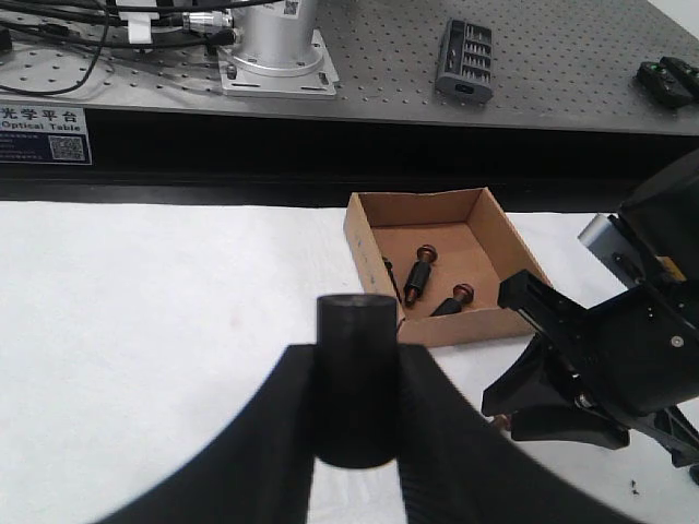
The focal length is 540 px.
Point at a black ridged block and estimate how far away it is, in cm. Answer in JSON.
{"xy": [466, 60], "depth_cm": 69.0}
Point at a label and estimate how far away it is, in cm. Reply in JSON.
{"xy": [43, 133], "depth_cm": 53.1}
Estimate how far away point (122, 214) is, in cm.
49.7
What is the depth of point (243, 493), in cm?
6.5
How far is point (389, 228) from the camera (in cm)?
54.7
